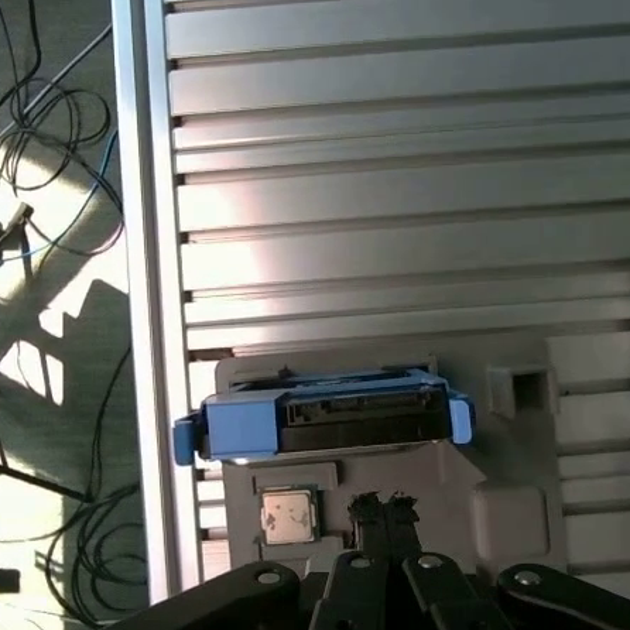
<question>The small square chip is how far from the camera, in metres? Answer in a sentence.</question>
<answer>It's 0.349 m away.</answer>
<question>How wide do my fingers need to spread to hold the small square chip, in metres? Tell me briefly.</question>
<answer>Maybe 0.035 m.</answer>
